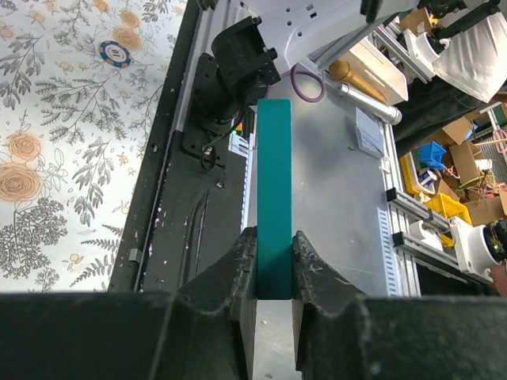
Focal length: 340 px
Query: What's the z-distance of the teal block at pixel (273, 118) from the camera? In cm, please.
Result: 13.0 cm
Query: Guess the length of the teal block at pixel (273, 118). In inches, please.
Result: 3.0 in
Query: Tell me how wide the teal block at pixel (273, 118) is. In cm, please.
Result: 1.3 cm
